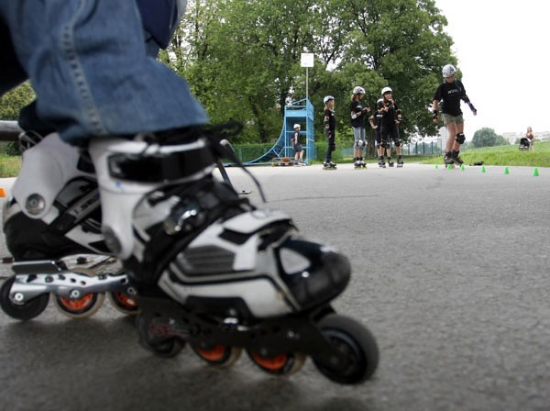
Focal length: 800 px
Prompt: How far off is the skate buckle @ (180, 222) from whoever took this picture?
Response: The skate buckle @ (180, 222) sits about 99.5 cm away.

